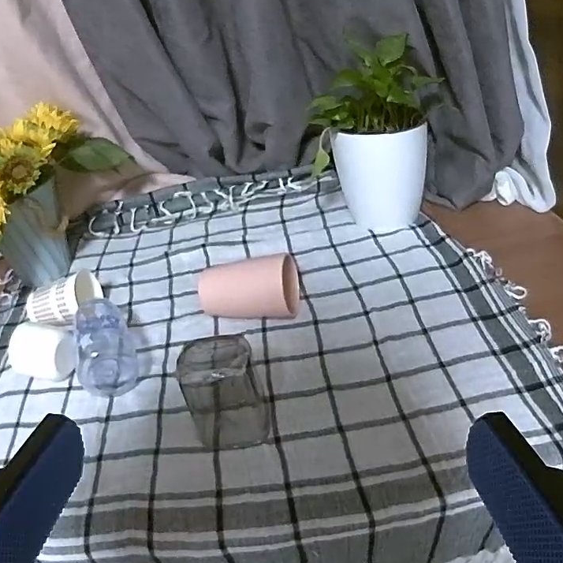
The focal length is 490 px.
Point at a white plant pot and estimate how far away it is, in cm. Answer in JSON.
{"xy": [378, 166], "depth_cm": 63.5}
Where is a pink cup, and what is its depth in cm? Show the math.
Pixel: (255, 288)
Edges: (198, 286), (299, 286)
Size in pixels = 299 - 198 = 101 px
Actual size: about 12.3 cm
Depth = focal length * actual size / size in pixels = 490 * 12.3 / 101 = 59.7 cm
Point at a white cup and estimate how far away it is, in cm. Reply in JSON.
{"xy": [54, 305], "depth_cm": 60.1}
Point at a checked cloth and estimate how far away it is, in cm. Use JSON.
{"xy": [408, 337], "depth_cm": 51.1}
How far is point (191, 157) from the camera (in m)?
0.82
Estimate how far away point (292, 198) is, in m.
0.83
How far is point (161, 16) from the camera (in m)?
0.66
